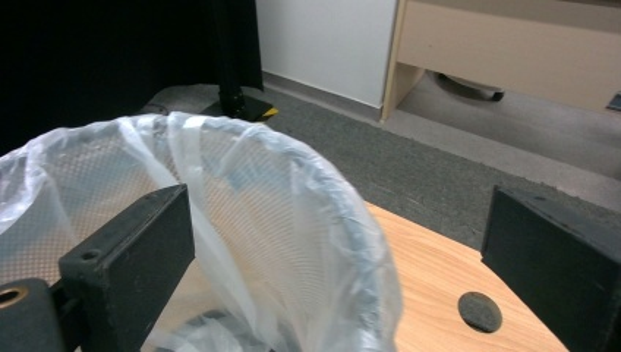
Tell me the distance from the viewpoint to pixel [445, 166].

141.6 cm

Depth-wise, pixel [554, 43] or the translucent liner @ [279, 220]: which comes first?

The translucent liner @ [279, 220]

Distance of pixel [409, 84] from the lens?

177.8 cm

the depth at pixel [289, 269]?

24.7 cm

